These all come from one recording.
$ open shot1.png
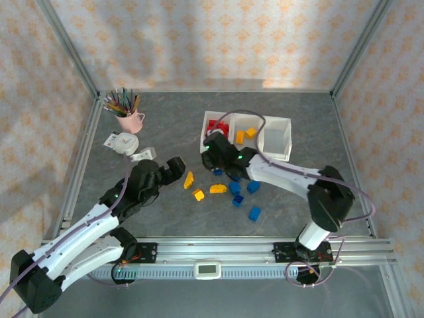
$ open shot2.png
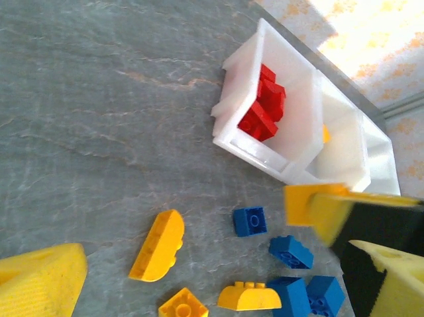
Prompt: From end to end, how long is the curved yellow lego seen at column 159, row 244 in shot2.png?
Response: Around 63 mm

